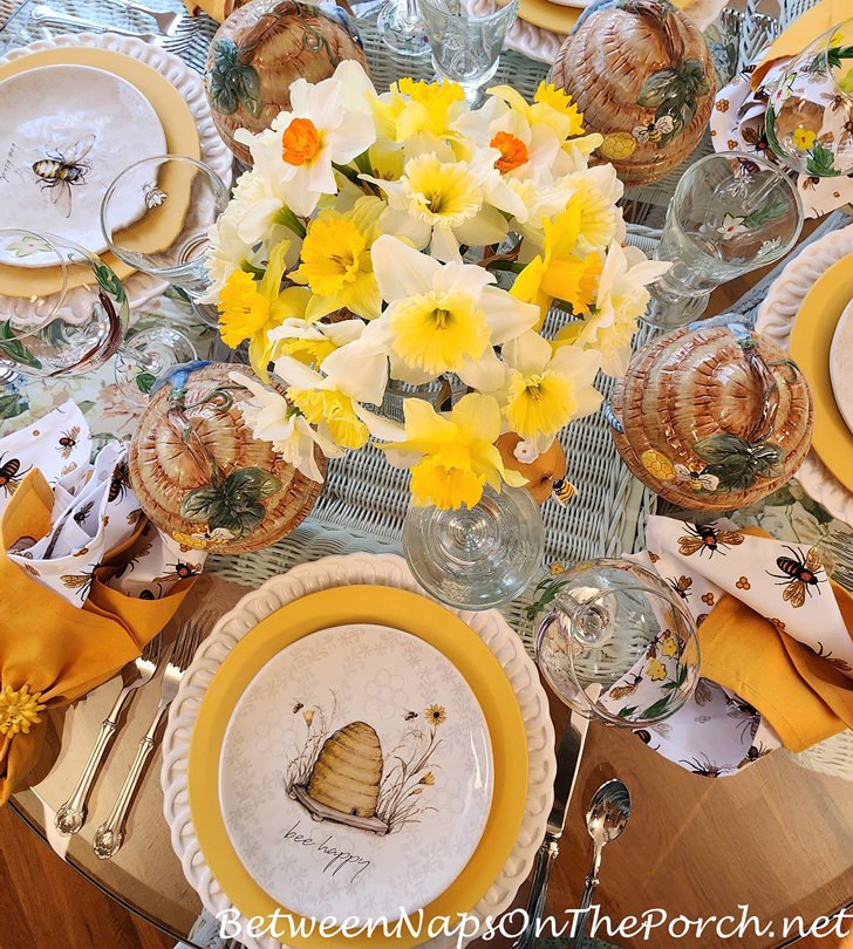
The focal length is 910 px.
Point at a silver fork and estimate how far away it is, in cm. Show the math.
Pixel: (148, 739)
Edges: (101, 859), (195, 622)
Apparent size = sqrt((195 - 101)**2 + (859 - 622)**2) = 255 px
Real size ~ 19.7 cm
Depth = focal length * real size / apparent size = 910 * 19.7 / 255 = 70.3 cm
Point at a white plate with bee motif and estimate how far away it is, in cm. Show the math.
Pixel: (355, 773)
Edges: (334, 916), (379, 626)
Apparent size = sqrt((379 - 334)**2 + (916 - 626)**2) = 293 px
Real size ~ 21.7 cm
Depth = focal length * real size / apparent size = 910 * 21.7 / 293 = 67.4 cm
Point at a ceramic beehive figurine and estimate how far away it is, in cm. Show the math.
Pixel: (712, 417)
Edges: (609, 410), (811, 424)
Apparent size = sqrt((811 - 609)**2 + (424 - 410)**2) = 202 px
Real size ~ 13.5 cm
Depth = focal length * real size / apparent size = 910 * 13.5 / 202 = 60.8 cm
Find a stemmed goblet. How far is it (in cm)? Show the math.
Pixel: (166, 222)
Edges: (148, 158), (205, 322)
Apparent size = sqrt((205 - 148)**2 + (322 - 158)**2) = 174 px
Real size ~ 13.6 cm
Depth = focal length * real size / apparent size = 910 * 13.6 / 174 = 71.1 cm
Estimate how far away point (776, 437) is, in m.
0.599
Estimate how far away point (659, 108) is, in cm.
63.5
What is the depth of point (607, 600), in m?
0.651
